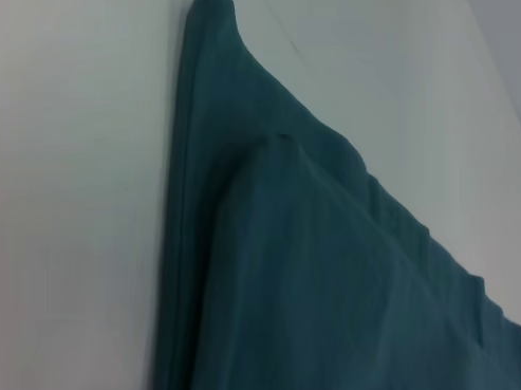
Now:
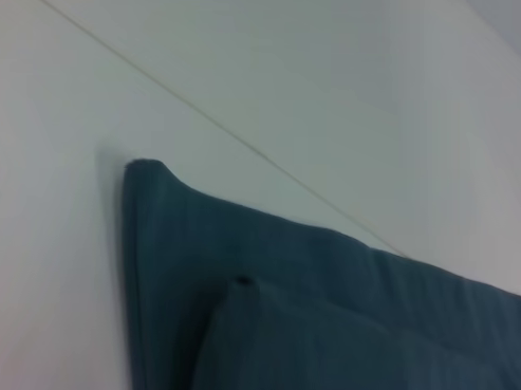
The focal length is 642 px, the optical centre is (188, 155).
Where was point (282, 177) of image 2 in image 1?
[313, 76]
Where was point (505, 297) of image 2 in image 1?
[454, 264]
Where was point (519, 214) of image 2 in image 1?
[474, 204]
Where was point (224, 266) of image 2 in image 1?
[259, 125]
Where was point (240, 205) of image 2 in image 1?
[279, 80]
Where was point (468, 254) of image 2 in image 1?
[434, 216]
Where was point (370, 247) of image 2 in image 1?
[367, 171]
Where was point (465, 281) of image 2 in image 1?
[429, 236]
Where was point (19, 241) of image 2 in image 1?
[101, 11]
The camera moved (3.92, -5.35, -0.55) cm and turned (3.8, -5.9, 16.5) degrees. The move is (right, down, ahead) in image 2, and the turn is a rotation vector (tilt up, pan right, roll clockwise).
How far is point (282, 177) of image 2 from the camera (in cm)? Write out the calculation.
In image 1: (313, 76)
Lens distortion: small
Without the rotation = (313, 76) rotated by (-3.8, 5.9, -16.5) degrees = (359, 75)
Shift in y = 75 - 177 = -102 px
Pixels from centre = 75 - 155 = -80 px
Depth = (focal length × move down - pixels from centre × move ahead) / shift = (642 × (-5.35) - (-80) × (-0.55)) / (-102) = (-3434.7 - 44) / (-102) = -3478.7 / (-102) = 34.1 cm
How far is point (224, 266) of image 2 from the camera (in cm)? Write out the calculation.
In image 1: (259, 125)
Lens distortion: small
Without the rotation = (259, 125) rotated by (-3.8, 5.9, -16.5) degrees = (320, 138)
Shift in y = 138 - 266 = -128 px
Pixels from centre = 138 - 155 = -17 px
Depth = (focal length × move down - pixels from centre × move ahead) / shift = (642 × (-5.35) - (-17) × (-0.55)) / (-128) = (-3434.7 - 9.35) / (-128) = -3444.05 / (-128) = 26.9 cm
